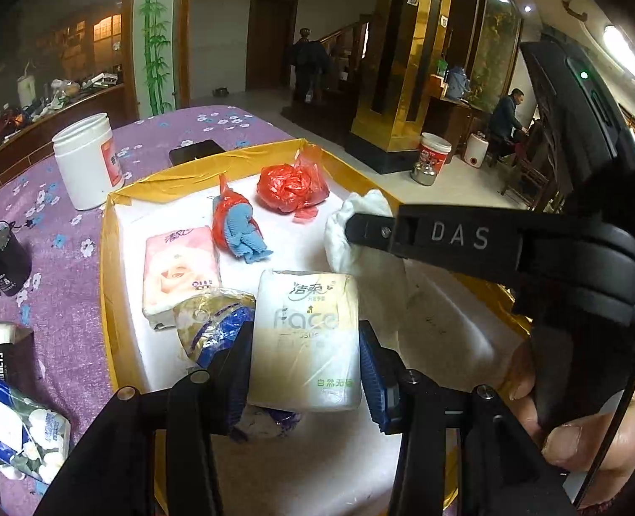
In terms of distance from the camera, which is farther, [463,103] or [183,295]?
[463,103]

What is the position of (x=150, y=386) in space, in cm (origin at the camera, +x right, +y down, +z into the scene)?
(-9.7, 7.6, 11.5)

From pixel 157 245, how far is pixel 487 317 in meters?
0.251

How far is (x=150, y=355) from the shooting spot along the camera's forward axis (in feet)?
0.422

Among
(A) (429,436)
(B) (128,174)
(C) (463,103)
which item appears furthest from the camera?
(C) (463,103)

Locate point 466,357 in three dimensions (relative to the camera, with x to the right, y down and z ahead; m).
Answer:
(0.105, 0.069, 0.151)

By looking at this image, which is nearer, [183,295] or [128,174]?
[183,295]

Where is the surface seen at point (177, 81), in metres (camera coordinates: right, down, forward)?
(-0.605, -0.785, 0.824)

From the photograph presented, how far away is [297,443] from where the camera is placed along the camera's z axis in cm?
11.0

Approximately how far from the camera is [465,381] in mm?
138

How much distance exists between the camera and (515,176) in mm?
2443

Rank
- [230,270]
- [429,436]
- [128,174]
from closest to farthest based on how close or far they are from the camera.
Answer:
[429,436] < [230,270] < [128,174]

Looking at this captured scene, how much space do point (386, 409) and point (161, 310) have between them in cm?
12.9

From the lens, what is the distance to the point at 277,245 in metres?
0.210

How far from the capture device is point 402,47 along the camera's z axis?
1256mm

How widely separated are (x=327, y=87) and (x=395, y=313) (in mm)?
3317

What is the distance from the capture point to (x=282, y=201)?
226mm

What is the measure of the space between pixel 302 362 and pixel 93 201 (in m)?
0.309

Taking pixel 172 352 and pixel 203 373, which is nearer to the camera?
pixel 203 373

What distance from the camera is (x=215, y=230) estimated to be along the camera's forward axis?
7.34 inches

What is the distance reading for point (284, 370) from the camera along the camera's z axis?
3.69 inches

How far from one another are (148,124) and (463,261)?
619 mm

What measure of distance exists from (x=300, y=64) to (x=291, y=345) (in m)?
2.964
